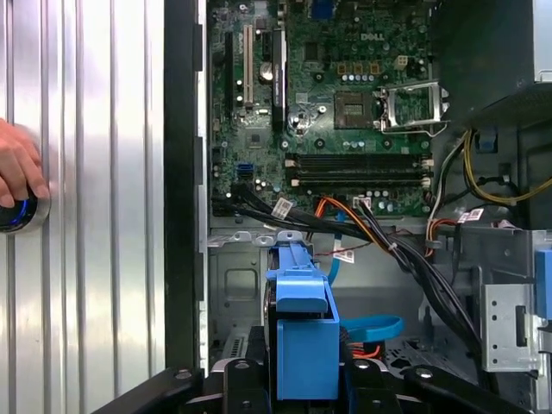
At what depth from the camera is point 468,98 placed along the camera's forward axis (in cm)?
32.3

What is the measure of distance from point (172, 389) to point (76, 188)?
1.203 feet

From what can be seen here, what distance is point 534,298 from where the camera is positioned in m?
0.236

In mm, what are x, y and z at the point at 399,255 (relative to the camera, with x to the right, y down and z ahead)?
(119, 43, 323)

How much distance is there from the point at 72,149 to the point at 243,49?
22.8cm

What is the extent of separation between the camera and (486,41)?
0.972ft

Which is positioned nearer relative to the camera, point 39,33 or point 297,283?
point 297,283

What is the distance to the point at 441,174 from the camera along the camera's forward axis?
0.381 m

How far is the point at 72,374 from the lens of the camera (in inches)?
15.43

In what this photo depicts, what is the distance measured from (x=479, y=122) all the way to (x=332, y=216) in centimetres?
17.6

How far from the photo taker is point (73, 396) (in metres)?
0.392

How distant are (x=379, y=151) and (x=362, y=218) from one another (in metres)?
0.091

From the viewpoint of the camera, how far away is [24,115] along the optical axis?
0.394 meters

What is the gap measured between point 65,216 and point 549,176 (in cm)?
54.2

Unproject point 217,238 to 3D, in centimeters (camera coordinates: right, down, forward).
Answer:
(-4.2, 2.1, 25.7)

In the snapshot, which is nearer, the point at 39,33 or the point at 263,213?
the point at 263,213

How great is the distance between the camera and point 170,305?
0.720ft

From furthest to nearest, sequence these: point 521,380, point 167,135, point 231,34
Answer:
point 231,34 → point 521,380 → point 167,135

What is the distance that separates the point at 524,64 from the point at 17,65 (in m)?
0.513

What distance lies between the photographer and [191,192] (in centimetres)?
22.1

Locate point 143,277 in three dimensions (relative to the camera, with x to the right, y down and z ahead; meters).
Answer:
(-0.150, 0.077, 0.395)

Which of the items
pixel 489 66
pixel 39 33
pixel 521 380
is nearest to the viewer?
pixel 521 380

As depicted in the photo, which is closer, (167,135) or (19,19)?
(167,135)
